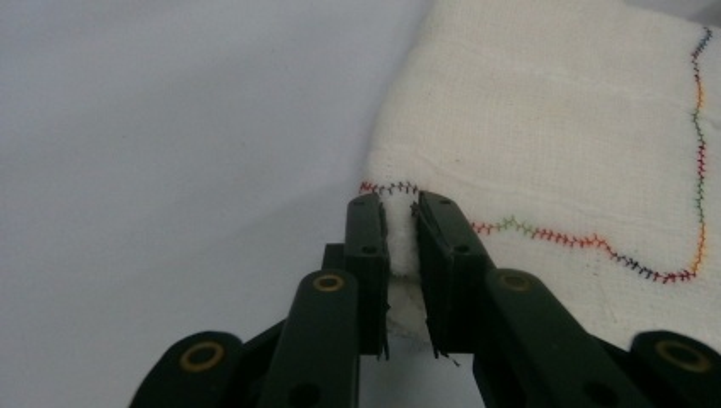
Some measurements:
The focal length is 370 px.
- Estimate the distance between the camera and point (444, 284).
- Approx. 7.5 cm.
- Give me the depth of point (169, 67).
- Approx. 13.4 cm.
- Is point (315, 68) located more distant from the camera compared to point (689, 303)?
- Yes.
- Find the real distance, not the image one, between point (689, 303) and point (444, 284).
- Approx. 7.0 cm.
- Please tell me the depth of point (356, 67) as seen from the camera.
- Approx. 14.3 cm.
- How far back from the lens is point (337, 184)?
- Approx. 12.5 cm.
- Is point (504, 150) less than 6 cm out from the lens?
- No.
